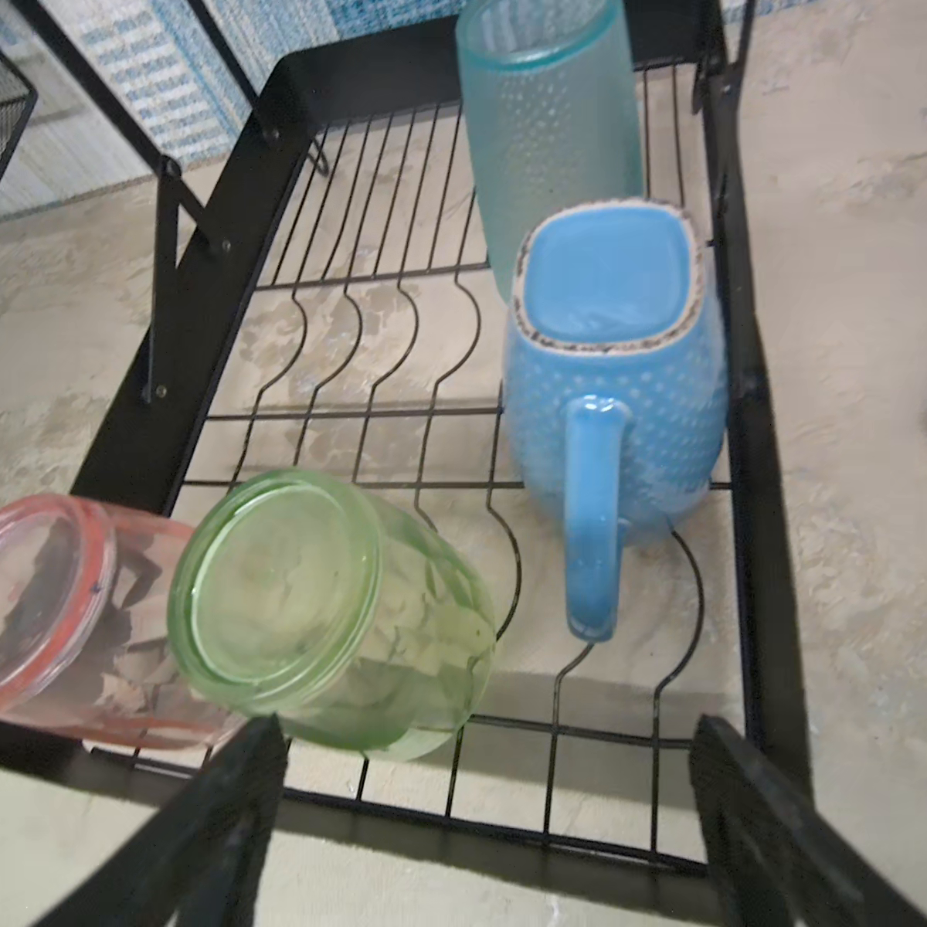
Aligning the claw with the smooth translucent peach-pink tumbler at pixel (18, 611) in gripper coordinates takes 14.7 centimeters left and 2.4 centimeters down.
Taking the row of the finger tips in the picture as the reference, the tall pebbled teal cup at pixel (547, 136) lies above it.
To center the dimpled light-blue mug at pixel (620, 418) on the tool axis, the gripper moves 3.5 centimeters right and 3.5 centimeters up.
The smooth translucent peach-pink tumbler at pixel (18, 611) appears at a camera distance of 16.2 centimeters.
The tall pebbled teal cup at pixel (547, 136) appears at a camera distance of 19.2 centimeters.
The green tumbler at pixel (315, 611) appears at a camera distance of 14.1 centimeters.
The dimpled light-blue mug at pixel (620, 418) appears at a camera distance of 13.9 centimeters.
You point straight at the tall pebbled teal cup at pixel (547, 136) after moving 2.1 centimeters right and 10.1 centimeters up.
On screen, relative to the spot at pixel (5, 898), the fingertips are higher.
